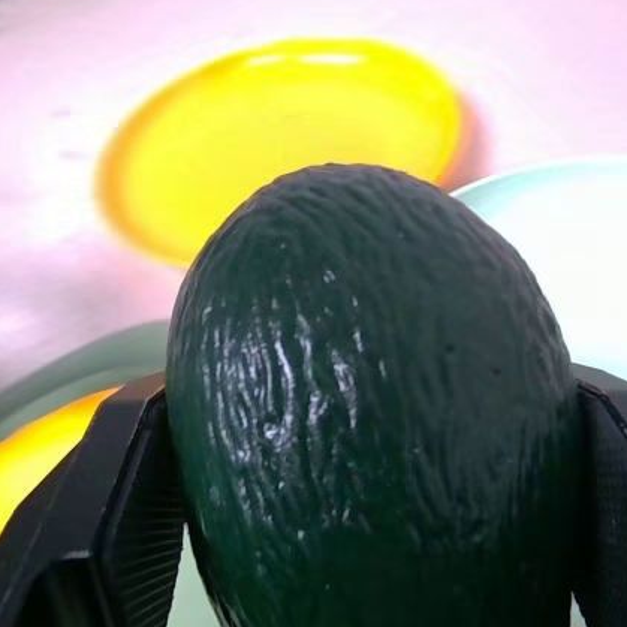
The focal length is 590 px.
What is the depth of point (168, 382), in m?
0.077
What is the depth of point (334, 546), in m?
0.060
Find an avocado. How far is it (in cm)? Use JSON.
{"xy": [371, 386], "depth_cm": 6.2}
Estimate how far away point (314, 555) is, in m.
0.061
